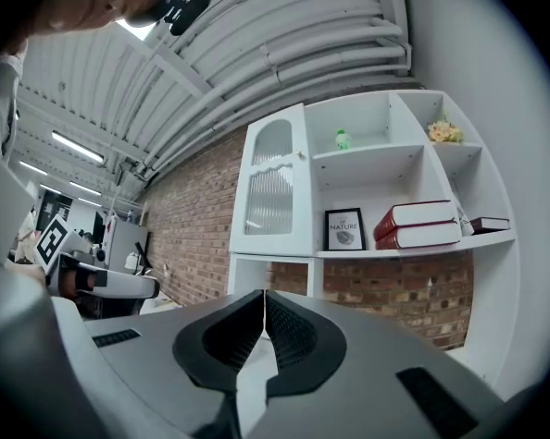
camera distance difference pixel [194, 117] vs pixel [358, 143] (cm): 59.8
pixel [208, 137] camera depth (cm): 147.0
measured depth of pixel [387, 142] (cm): 55.2
